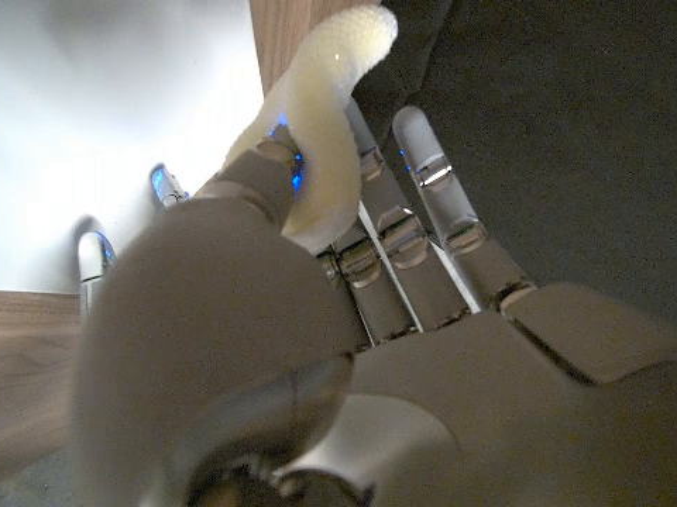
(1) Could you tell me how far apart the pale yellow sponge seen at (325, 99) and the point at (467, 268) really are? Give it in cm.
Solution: 7.1 cm
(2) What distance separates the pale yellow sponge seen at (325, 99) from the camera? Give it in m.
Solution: 0.106 m
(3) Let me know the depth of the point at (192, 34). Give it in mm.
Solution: 198 mm
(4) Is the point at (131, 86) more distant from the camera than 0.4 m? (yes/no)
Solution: no
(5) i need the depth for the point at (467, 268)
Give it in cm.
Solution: 10.3 cm
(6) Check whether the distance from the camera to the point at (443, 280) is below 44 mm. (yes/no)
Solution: no
